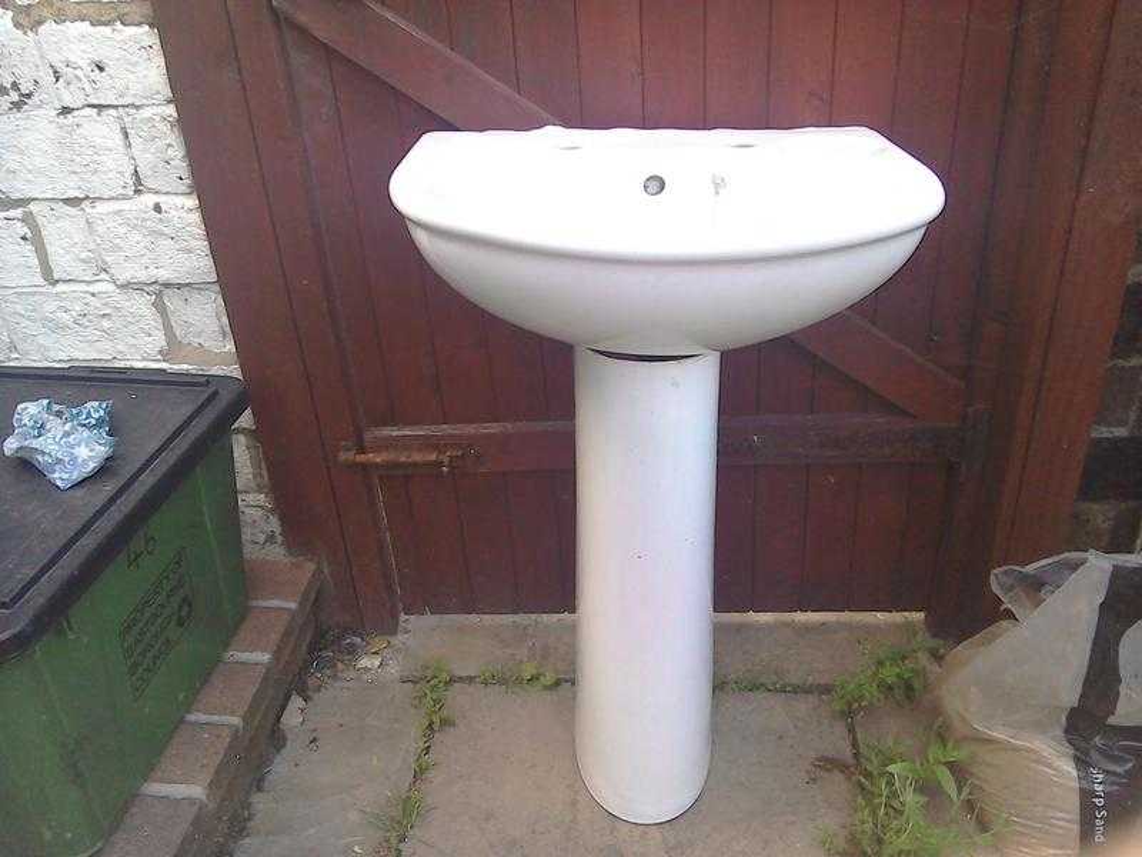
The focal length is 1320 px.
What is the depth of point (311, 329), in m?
1.960
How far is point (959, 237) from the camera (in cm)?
189.2
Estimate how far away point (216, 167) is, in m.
1.848
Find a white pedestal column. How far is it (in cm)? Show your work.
Pixel: (644, 580)
Edge pixels: (644, 362), (644, 820)
Size in pixels = 820 − 362 = 458 px
True size ≈ 59.7 cm
Distance = focal length × true size ÷ size in pixels = 1320 × 59.7 ÷ 458 = 172.1 cm
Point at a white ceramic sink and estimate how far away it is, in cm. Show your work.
Pixel: (653, 362)
Edge pixels: (630, 819), (670, 133)
Size in pixels = √((670 − 630)² + (819 − 133)²) = 687 px
True size ≈ 81.7 cm
Distance = focal length × true size ÷ size in pixels = 1320 × 81.7 ÷ 687 = 157.0 cm
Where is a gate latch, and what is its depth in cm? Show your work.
Pixel: (407, 459)
Edge pixels: (337, 459), (477, 453)
Size in pixels = √((477 − 337)² + (459 − 453)²) = 140 px
True size ≈ 22.1 cm
Distance = focal length × true size ÷ size in pixels = 1320 × 22.1 ÷ 140 = 208.4 cm
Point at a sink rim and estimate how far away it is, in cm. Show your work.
Pixel: (663, 250)
Edge pixels: (401, 212), (945, 203)
Size in pixels = √((945 − 401)² + (212 − 203)²) = 544 px
True size ≈ 57.8 cm
Distance = focal length × true size ÷ size in pixels = 1320 × 57.8 ÷ 544 = 140.2 cm
